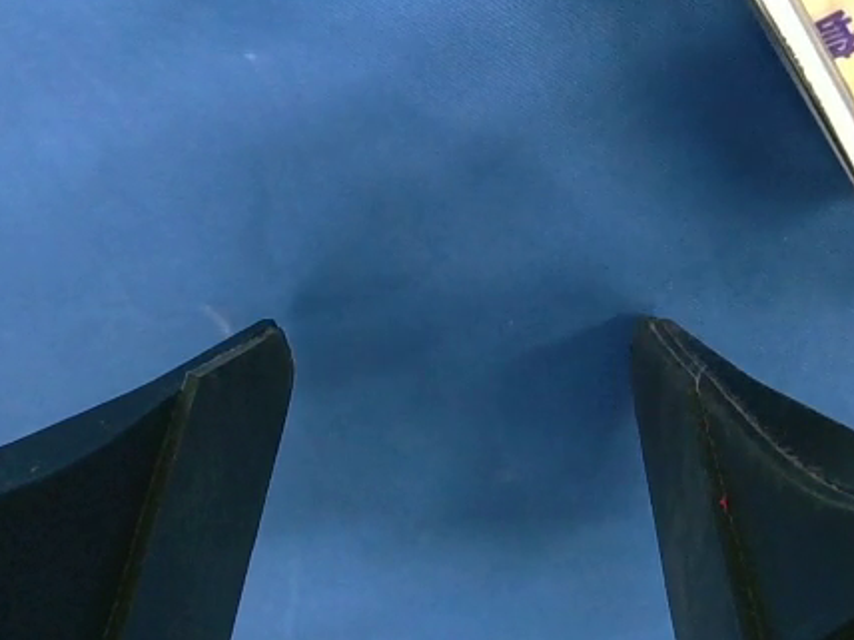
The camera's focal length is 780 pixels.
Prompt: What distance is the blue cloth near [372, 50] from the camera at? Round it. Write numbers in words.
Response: Fourteen centimetres

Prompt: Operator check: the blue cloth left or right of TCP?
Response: Left

